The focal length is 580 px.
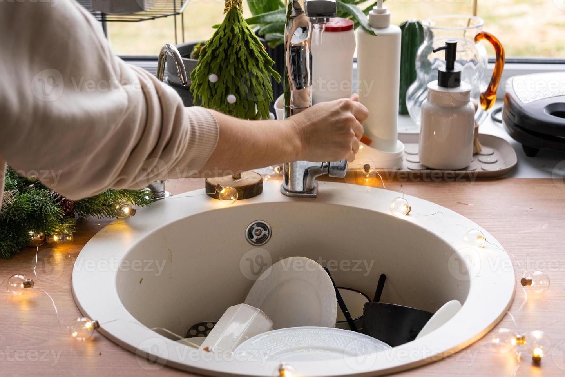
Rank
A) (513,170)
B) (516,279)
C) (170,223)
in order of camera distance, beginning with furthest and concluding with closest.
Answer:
1. (513,170)
2. (170,223)
3. (516,279)

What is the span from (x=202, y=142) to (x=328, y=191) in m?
0.35

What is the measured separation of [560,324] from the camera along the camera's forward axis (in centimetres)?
64

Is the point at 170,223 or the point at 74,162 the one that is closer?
the point at 74,162

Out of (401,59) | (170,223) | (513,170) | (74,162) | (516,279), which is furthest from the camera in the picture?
(401,59)

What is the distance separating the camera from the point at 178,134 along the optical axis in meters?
0.59

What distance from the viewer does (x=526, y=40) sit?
3161mm

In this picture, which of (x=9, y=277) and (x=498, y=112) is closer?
(x=9, y=277)

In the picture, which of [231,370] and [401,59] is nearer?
[231,370]

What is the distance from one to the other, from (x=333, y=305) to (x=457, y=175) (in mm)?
331

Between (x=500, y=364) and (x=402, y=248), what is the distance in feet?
1.08

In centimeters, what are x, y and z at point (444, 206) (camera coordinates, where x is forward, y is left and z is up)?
(90, -25, -3)

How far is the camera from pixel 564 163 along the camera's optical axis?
107 cm

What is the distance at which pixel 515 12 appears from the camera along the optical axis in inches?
130

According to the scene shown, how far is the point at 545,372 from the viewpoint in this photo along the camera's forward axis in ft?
1.86

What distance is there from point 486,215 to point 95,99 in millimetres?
615

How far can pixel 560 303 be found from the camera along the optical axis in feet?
2.22

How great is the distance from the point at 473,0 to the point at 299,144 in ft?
2.51

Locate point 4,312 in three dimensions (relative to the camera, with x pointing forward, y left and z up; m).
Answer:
(0.68, 0.32, -0.14)

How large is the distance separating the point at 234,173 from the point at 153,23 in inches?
108

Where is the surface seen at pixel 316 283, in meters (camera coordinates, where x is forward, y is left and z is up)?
(0.89, -0.05, -0.15)

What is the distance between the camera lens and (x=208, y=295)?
0.94 m

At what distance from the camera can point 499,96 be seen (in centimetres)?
141
